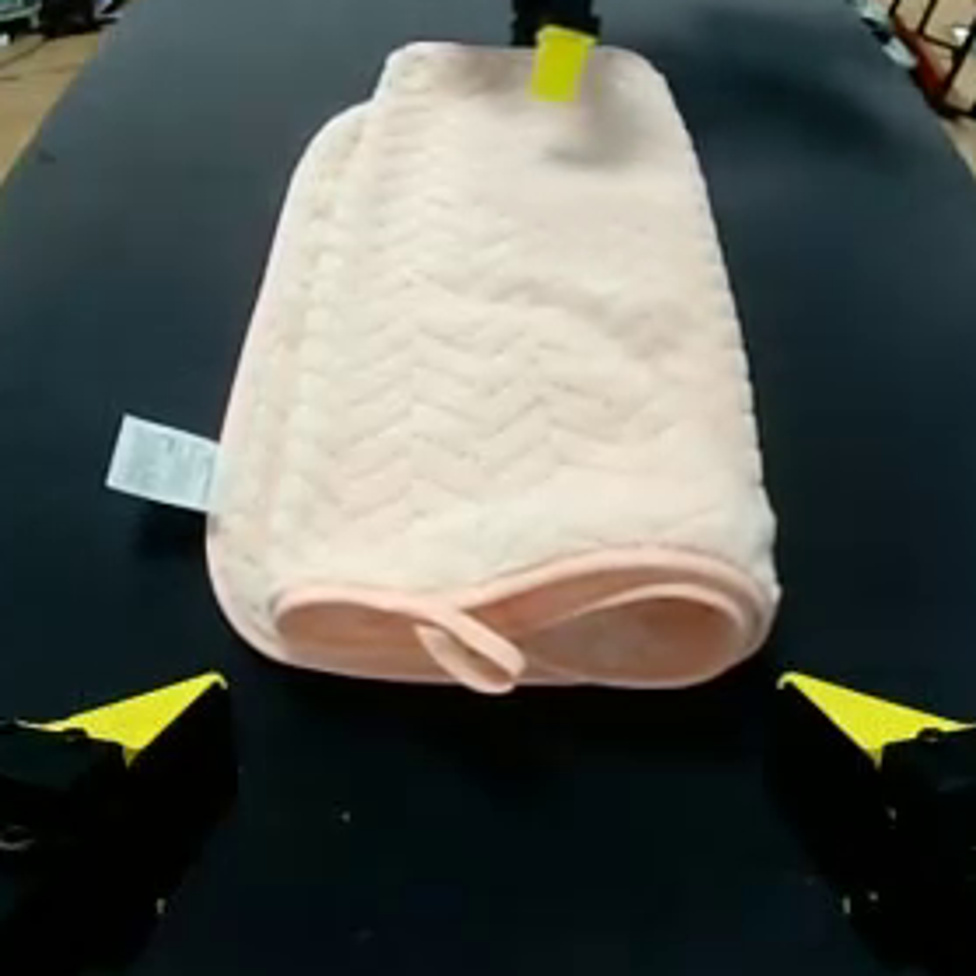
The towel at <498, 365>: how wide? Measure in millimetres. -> 213 millimeters
